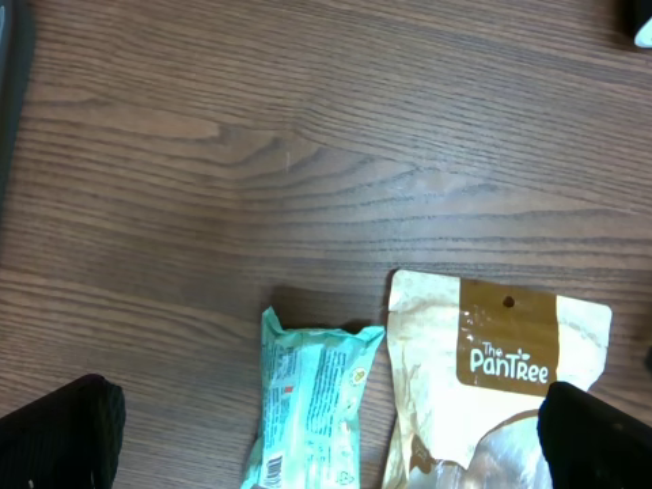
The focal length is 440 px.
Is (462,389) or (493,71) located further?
(493,71)

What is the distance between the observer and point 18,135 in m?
0.285

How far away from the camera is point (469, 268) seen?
11.64 inches

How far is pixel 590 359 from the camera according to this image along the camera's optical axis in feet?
0.948

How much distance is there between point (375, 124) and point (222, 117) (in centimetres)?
10.0

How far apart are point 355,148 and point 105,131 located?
0.534 ft

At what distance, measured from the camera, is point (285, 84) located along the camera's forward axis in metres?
0.286

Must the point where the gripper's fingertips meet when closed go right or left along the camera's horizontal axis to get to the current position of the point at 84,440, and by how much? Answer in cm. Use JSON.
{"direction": "left", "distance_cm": 4.6}

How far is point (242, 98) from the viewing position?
0.938ft

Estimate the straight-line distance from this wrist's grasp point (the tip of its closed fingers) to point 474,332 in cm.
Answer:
20.2

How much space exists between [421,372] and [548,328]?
0.090m

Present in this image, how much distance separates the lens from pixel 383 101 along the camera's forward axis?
0.288 meters

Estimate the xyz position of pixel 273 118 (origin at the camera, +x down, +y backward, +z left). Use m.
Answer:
(-0.082, -0.287, 0.034)

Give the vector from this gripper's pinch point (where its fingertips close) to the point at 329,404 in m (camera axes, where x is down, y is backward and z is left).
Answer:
(0.064, -0.175, -0.003)

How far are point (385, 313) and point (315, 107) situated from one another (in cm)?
14.3

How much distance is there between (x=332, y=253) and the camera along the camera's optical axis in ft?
0.962

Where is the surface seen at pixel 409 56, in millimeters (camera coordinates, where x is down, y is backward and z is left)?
(-122, -286, -54)

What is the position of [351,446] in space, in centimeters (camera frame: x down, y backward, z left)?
(12.8, -27.9, -1.6)

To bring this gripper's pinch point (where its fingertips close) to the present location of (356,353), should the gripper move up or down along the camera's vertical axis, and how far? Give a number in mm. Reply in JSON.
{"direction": "down", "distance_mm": 32}

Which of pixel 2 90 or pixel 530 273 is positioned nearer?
pixel 2 90

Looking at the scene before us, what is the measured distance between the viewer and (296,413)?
276 millimetres

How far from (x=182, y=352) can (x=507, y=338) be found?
211 mm

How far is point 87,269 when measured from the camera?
11.46 inches

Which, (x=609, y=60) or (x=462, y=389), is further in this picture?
(x=609, y=60)
